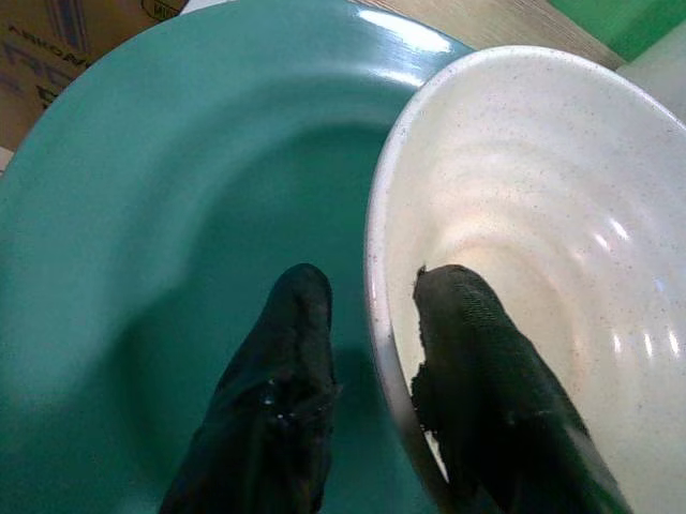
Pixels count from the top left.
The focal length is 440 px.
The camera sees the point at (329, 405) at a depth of 0.069 m.
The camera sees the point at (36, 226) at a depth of 0.093 m.
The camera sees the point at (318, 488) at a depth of 0.068 m.
